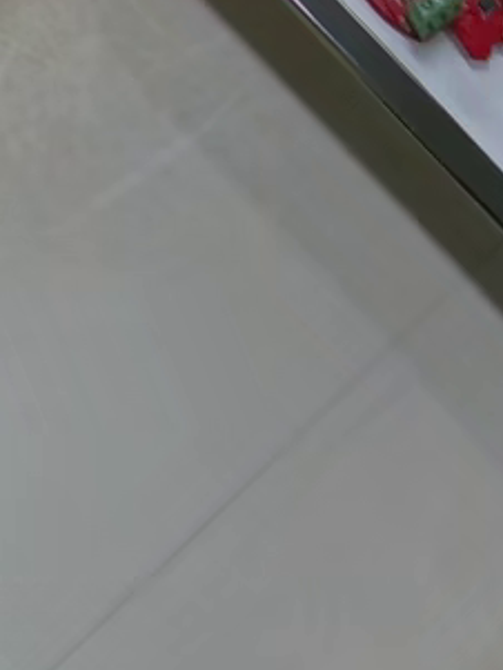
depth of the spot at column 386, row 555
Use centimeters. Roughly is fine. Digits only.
28
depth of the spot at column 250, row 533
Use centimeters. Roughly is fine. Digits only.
27
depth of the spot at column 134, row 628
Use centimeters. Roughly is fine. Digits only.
27
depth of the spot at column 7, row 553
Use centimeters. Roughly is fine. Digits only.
26
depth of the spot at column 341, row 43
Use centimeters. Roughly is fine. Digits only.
28
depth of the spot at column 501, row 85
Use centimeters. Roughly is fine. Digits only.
30
